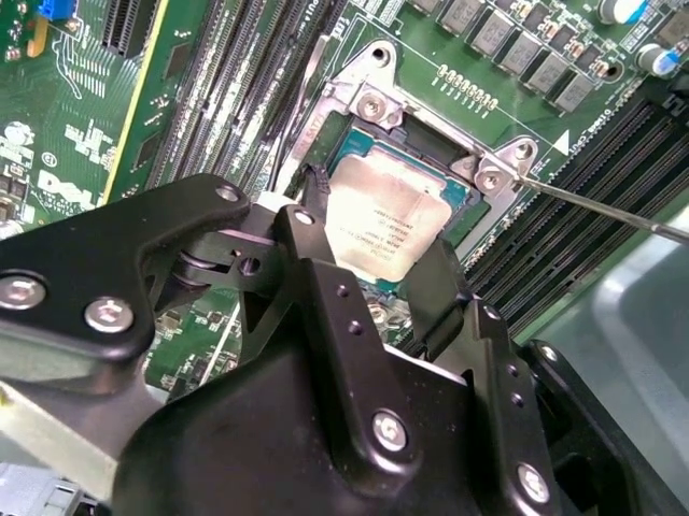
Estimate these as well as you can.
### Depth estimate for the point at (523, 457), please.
Approx. 7.4 cm

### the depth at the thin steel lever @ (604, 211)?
Approx. 10.8 cm

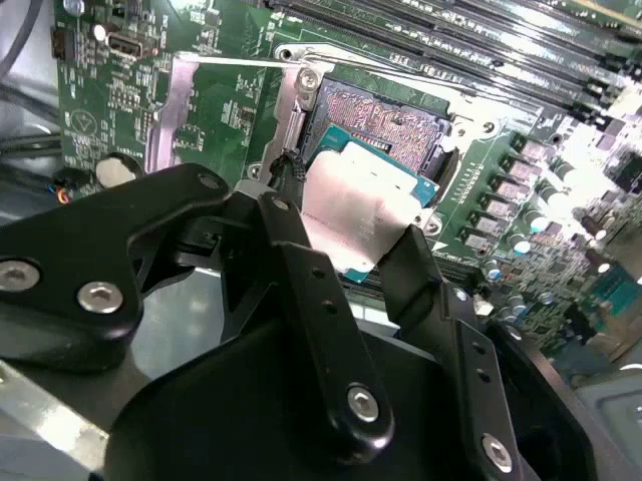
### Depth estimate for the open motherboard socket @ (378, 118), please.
Approx. 17.4 cm

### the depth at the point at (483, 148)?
Approx. 18.4 cm

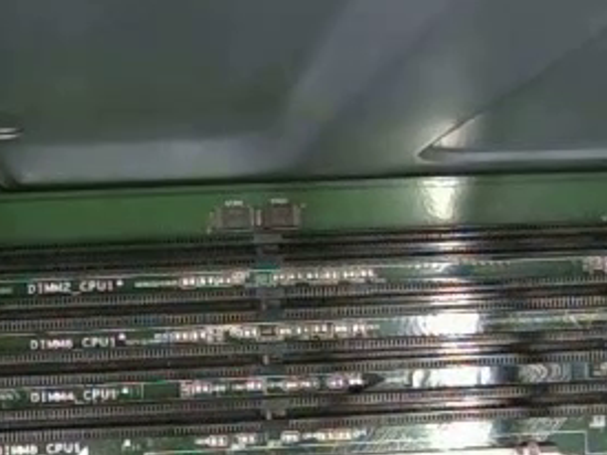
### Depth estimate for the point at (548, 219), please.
Approx. 18.1 cm

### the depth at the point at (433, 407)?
Approx. 17.1 cm

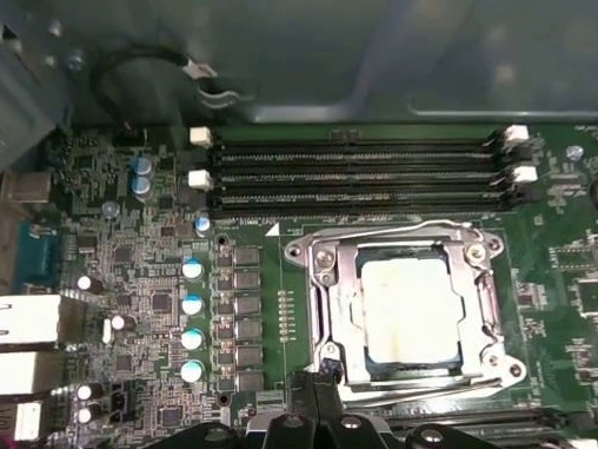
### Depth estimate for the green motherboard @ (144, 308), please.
Approx. 20.0 cm

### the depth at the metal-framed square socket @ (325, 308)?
Approx. 20.3 cm

